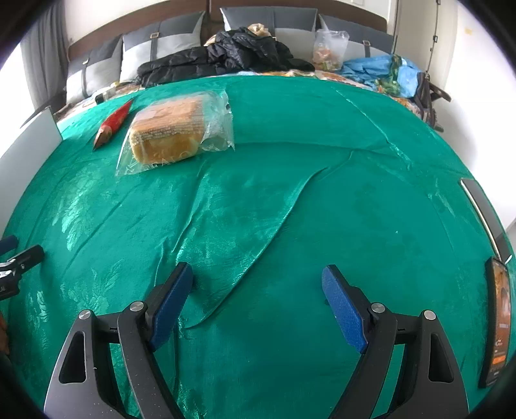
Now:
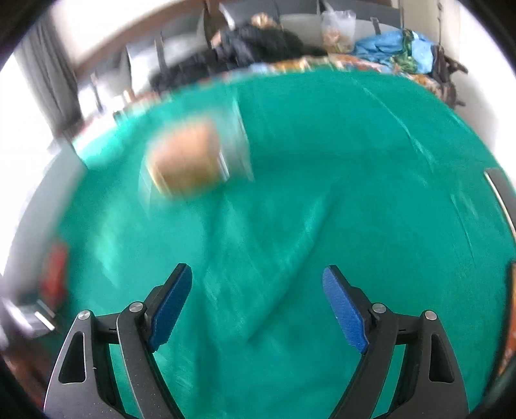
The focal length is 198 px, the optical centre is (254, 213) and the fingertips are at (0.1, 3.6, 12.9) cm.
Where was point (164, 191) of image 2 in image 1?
[142, 161]
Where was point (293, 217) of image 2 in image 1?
[275, 196]
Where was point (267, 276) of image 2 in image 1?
[244, 249]
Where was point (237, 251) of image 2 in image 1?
[213, 225]
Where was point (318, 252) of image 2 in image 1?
[298, 228]
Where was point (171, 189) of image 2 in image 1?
[149, 159]
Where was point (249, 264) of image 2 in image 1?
[226, 238]
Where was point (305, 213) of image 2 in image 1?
[286, 192]
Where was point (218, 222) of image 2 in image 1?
[195, 196]
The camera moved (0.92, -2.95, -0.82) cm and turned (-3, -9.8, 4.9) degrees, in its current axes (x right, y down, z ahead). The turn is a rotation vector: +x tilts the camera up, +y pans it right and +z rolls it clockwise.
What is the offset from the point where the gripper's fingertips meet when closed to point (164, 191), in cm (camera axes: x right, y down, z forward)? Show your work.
In image 1: (142, 161)
Lens distortion: too large to triangulate
Estimated depth ≈ 20.0 cm
Right of the camera ≈ -9.8 cm
Down from the camera ≈ -2.4 cm
From the fingertips = (right, down, depth) − fingertips = (-9.8, -2.4, 20.0) − (0.1, 3.6, 12.9) = (-9.9, -6.0, 7.1) cm
Between the fingers? no
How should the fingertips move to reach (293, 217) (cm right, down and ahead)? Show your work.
In image 1: (275, 196)
Lens distortion: small
Without the rotation = (275, 196) rotated by (3, 9.8, -4.9) degrees = (308, 181)
Shift in y = 181 − 217 = -36 px
Pixels from centre = 181 − 213 = -32 px
Depth = (focal length × move down − pixels from centre × move ahead) ÷ shift = (198 × (-2.95) − (-32) × (-0.82)) ÷ (-36) = (-584.1 − 26.24) ÷ (-36) = -610.34 ÷ (-36) = 17.0 cm
Right of the camera = (x − centre x) × depth ÷ focal length = (293 − 254) × 17.0 ÷ 198 = 3.3 cm
Down from the camera = (y − centre y) × depth ÷ focal length = (217 − 213) × 17.0 ÷ 198 = 0.3 cm
From the fingertips = (right, down, depth) − fingertips = (3.3, 0.3, 17.0) − (0.1, 3.6, 12.9) = (3.2, -3.3, 4.1) cm
Between the fingers? no
